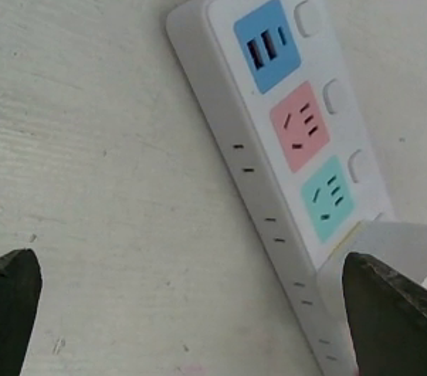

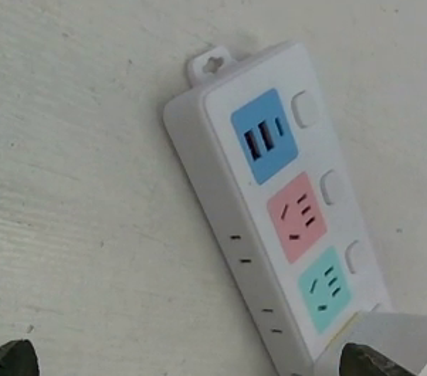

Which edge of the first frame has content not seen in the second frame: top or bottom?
bottom
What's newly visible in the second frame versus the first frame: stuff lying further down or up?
up
